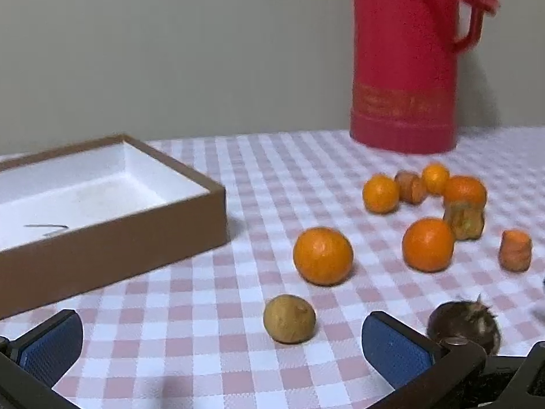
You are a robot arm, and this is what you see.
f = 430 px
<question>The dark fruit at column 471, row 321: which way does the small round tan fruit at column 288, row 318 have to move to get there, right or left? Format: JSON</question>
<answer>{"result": "right"}</answer>
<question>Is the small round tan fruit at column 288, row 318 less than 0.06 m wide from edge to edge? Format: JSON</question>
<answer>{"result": true}</answer>
